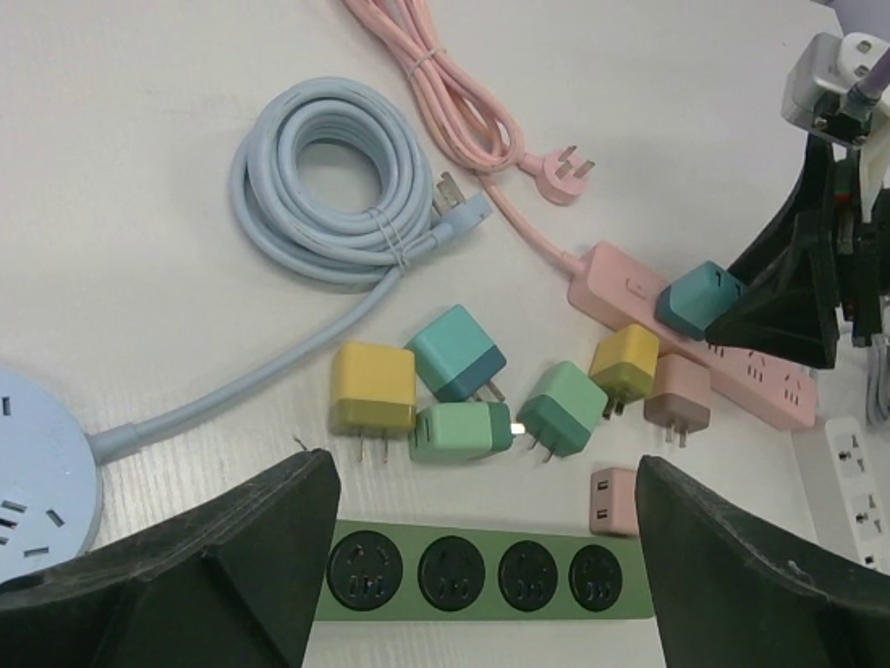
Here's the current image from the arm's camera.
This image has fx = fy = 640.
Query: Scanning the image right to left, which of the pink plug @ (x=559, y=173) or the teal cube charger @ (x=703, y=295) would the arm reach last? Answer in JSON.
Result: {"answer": "the pink plug"}
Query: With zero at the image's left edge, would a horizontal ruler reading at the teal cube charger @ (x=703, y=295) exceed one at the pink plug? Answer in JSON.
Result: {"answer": "yes"}
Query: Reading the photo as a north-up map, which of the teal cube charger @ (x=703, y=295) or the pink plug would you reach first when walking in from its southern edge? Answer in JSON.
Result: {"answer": "the teal cube charger"}
